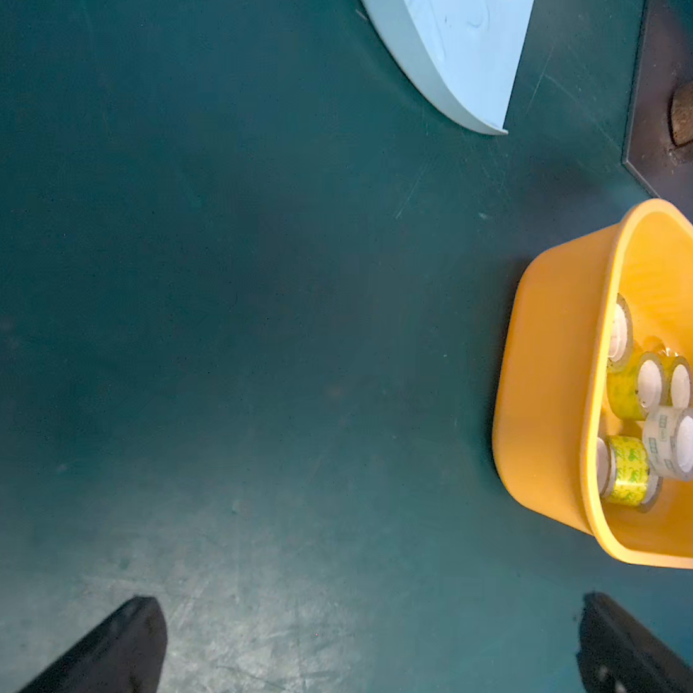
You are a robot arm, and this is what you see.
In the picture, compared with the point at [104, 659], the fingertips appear higher.
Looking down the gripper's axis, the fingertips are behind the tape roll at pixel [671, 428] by 15.5 centimeters.
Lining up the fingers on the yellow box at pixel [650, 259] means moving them 16.3 centimeters to the right and 2.3 centimeters up.
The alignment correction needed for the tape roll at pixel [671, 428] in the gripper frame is 18.8 centimeters to the right and 7.0 centimeters down.
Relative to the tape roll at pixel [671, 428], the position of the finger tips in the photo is lower.
